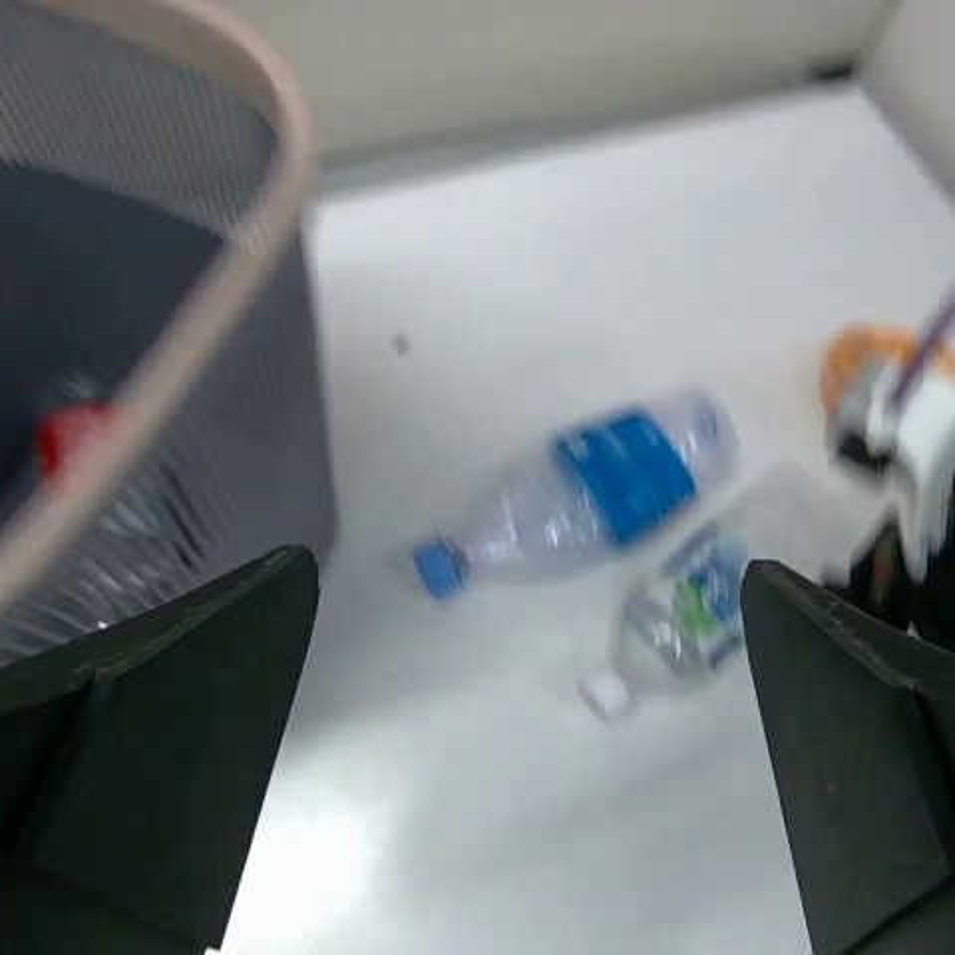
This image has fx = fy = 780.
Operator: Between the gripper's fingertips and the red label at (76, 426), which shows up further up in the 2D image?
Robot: The red label at (76, 426) is further up in the 2D image.
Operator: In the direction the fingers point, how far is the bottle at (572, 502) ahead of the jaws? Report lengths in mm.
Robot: The along-axis distance from the fingertips to the bottle at (572, 502) works out to 218 millimeters.
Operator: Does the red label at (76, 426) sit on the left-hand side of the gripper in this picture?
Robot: yes
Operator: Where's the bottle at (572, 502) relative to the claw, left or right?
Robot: Measured against the claw, the bottle at (572, 502) lies right.
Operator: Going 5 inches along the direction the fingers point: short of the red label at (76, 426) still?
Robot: yes
